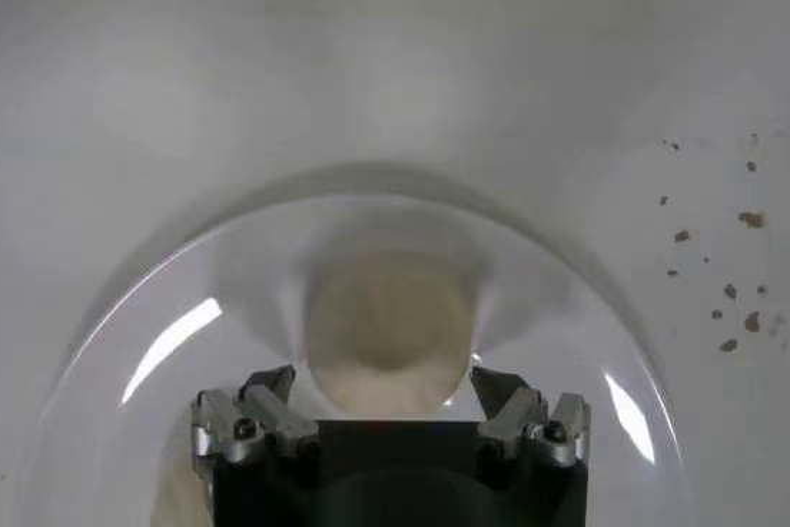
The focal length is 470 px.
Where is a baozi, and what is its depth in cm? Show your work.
Location: (385, 322)
Edges: (305, 334), (471, 334)
Apparent span = 471 - 305 = 166 px
Actual span: about 8.4 cm
Distance from the camera = focal length * actual span / apparent span = 470 * 8.4 / 166 = 23.8 cm
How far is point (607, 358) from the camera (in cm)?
24.3
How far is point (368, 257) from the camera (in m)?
0.237
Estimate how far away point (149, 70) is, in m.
0.252
